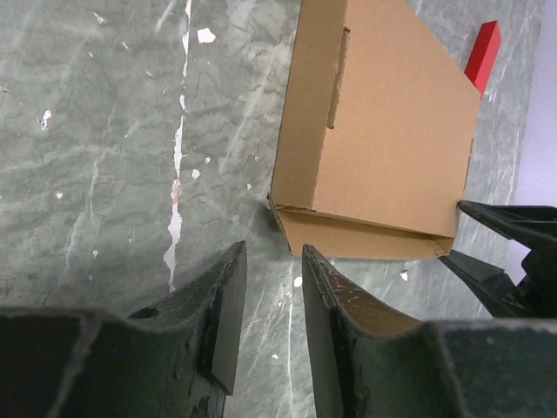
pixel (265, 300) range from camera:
19.3 cm
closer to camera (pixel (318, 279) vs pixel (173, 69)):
pixel (318, 279)
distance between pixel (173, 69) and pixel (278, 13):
6.9 cm
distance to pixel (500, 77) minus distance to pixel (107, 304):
29.6 cm
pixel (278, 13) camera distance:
17.3 cm
